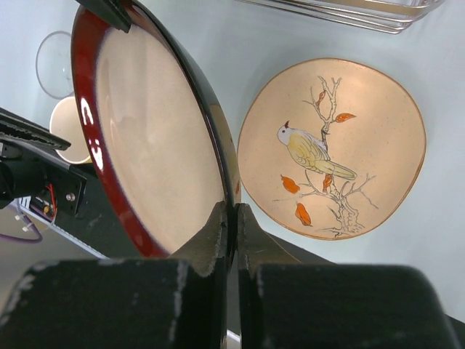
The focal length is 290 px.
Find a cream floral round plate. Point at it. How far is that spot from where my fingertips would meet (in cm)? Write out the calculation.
Where the fingertips would meet: pixel (233, 208), depth ≈ 14.9 cm
Cream floral round plate: pixel (331, 149), depth ≈ 33.5 cm
Forward = object depth - fingertip depth = 33.5 - 14.9 = 18.6 cm
Right of the fingertips ≈ 11.4 cm
Down from the fingertips ≈ -4.9 cm
Distance = √(forward² + right² + down²) = √(18.6² + 11.4² + (-4.9)²) = 22.4 cm
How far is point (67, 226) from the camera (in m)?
0.498
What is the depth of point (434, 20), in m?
0.291
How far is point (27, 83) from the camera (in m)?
0.501
